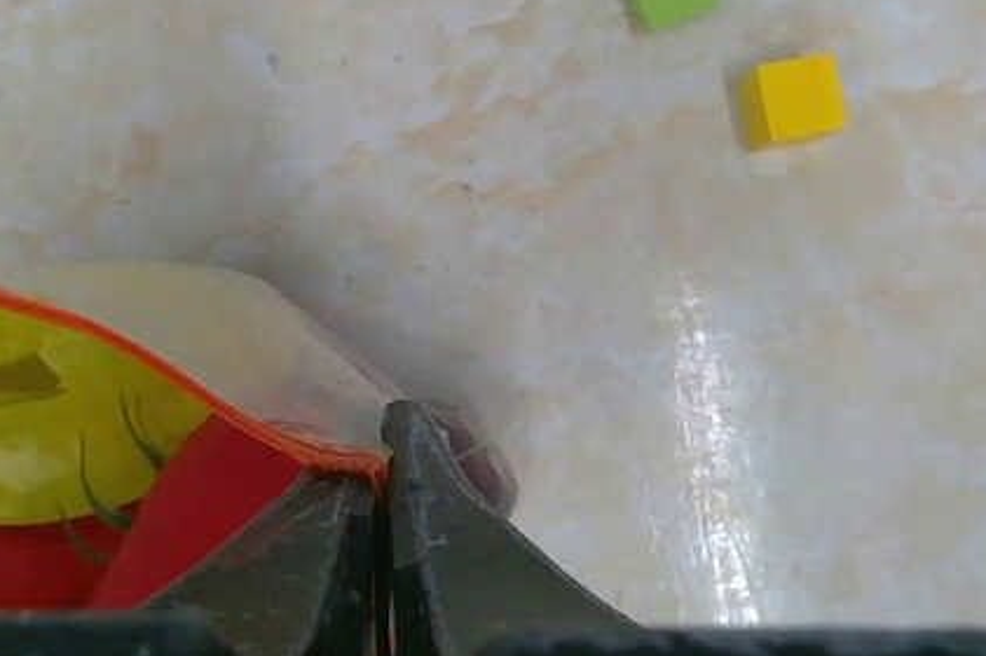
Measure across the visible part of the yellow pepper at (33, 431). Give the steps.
Actual size ≈ 4.6 cm
Edges: (7, 524), (64, 328)
Apparent size = √((64 - 7)² + (524 - 328)²) = 204 px
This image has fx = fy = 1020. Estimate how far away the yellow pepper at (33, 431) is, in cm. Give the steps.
Depth = focal length · actual size / apparent size = 1020 · 4.6 / 204 = 23.0 cm
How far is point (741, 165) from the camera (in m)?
0.350
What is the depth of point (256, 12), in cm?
36.5
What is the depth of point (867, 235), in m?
0.346
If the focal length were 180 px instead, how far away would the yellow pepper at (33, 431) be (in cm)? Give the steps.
Depth = focal length · actual size / apparent size = 180 · 4.6 / 204 = 4.1 cm
